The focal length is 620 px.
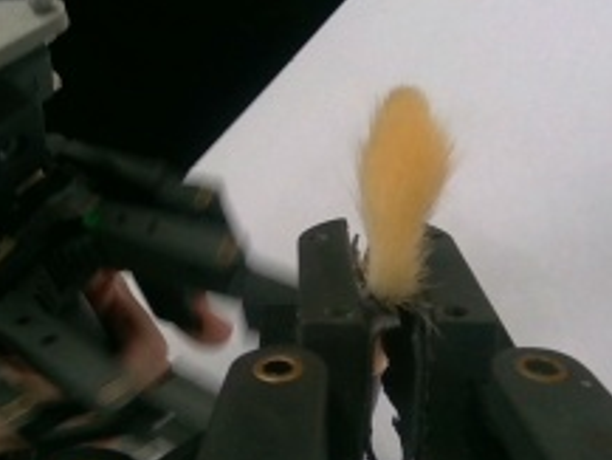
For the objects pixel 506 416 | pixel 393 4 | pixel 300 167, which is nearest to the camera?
pixel 506 416

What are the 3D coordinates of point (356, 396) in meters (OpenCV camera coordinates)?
(0.007, 0.022, 0.080)

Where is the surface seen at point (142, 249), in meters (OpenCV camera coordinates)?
(-0.045, 0.006, 0.170)

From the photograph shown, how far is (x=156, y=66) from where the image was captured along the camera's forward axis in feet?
3.205

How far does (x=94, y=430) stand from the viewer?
0.141 meters

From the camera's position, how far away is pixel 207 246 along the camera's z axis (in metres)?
0.167

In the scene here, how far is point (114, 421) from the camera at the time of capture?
0.141m

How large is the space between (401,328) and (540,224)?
0.621 feet

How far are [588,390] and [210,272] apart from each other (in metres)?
0.115

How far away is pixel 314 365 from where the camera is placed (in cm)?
7.2

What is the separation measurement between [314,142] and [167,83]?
0.643m

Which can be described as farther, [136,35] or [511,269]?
[136,35]

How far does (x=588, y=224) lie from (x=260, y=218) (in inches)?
8.51

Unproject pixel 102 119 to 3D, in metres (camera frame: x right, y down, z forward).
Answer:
(-0.319, -0.172, 0.970)

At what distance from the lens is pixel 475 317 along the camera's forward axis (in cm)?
7.9

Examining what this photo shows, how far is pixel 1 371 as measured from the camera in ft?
0.490

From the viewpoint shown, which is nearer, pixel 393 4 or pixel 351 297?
pixel 351 297

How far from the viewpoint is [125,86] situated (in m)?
0.968

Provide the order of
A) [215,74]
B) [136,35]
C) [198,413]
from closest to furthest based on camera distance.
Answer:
1. [198,413]
2. [136,35]
3. [215,74]

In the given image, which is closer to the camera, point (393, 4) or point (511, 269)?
point (511, 269)

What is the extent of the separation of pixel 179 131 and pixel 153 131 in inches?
1.65

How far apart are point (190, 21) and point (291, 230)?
71.0 cm

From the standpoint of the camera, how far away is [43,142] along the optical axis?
17.7cm
